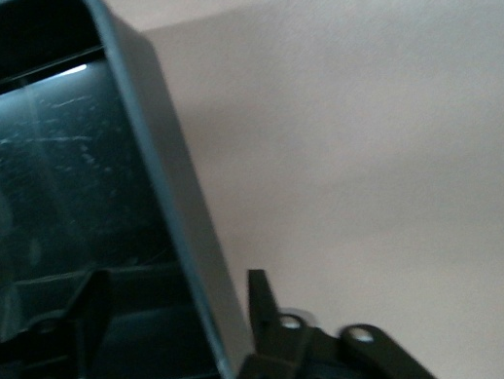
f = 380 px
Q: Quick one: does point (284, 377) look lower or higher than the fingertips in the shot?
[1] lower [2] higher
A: [1] lower
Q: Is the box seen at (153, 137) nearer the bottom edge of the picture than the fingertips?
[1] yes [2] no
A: [2] no
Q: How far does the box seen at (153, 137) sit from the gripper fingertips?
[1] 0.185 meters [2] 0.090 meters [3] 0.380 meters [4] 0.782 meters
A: [2] 0.090 meters
